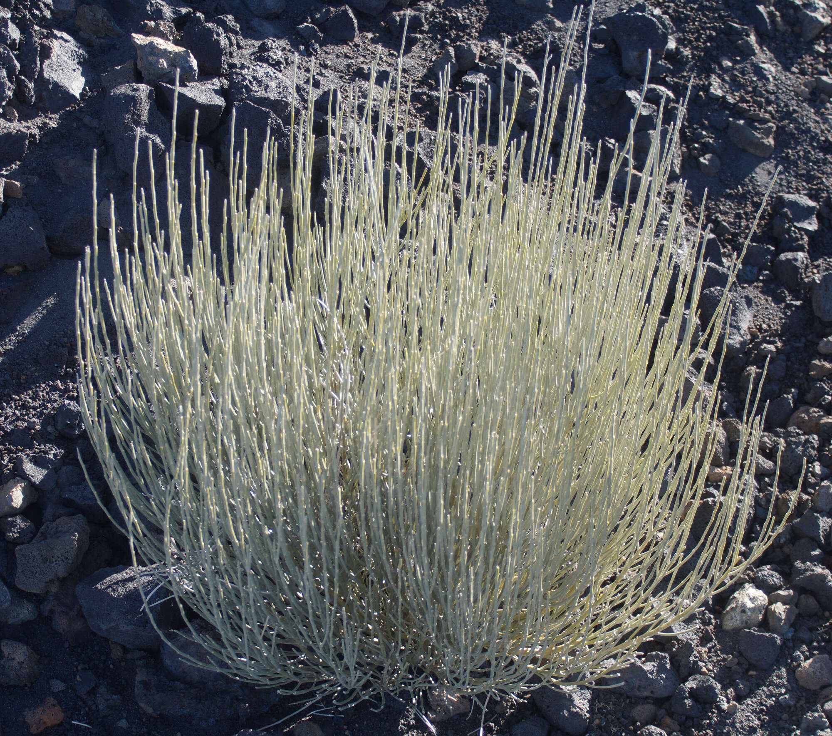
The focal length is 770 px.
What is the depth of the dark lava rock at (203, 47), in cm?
324.2
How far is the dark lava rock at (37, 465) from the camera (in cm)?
232.4
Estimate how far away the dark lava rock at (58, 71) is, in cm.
310.5
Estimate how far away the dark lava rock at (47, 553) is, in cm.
213.7
